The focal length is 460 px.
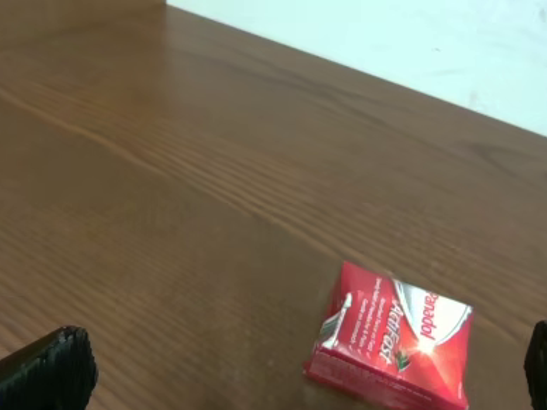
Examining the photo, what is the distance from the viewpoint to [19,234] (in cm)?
32.5

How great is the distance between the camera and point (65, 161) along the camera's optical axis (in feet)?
1.29

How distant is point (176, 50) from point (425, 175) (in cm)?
35.7

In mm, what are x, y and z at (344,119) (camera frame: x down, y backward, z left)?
(-97, -509, -80)

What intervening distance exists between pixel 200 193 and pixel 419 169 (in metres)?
0.22

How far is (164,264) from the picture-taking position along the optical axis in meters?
0.32

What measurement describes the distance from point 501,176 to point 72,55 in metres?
0.50

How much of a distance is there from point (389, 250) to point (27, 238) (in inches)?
10.29

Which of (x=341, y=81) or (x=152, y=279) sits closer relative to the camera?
(x=152, y=279)

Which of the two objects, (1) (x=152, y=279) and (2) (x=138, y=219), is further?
(2) (x=138, y=219)

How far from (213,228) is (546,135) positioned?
43.2 centimetres

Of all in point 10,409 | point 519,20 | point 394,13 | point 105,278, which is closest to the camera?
point 10,409

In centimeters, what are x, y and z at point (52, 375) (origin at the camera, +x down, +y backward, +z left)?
(3.0, -8.5, 3.9)

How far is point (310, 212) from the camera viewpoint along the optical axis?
1.245 ft

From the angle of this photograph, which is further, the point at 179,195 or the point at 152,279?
the point at 179,195

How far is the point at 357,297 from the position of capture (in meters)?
0.27

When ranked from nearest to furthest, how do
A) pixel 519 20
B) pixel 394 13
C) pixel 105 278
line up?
pixel 105 278, pixel 519 20, pixel 394 13

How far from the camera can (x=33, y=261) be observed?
308 mm

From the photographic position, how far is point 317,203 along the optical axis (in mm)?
388

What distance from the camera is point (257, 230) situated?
14.01 inches

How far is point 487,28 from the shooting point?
0.51 m

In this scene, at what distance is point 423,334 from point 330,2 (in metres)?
0.47

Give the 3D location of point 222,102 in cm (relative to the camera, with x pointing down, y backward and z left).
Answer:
(-11.3, -50.3, 5.6)
